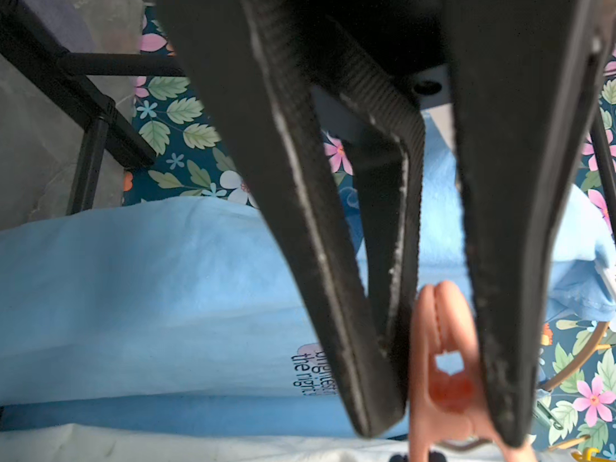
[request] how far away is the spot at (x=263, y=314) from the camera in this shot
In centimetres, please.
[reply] Roughly 28.9 cm.
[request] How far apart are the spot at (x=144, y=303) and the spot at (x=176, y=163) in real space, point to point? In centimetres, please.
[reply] Roughly 36.8 cm.
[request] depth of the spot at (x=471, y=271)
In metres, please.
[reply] Roughly 0.058 m.
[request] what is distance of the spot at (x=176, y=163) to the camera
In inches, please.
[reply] Roughly 23.8 in.
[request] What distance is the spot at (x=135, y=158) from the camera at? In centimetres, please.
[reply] Roughly 59.1 cm.
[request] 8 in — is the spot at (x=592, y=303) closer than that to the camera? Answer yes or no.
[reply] No.
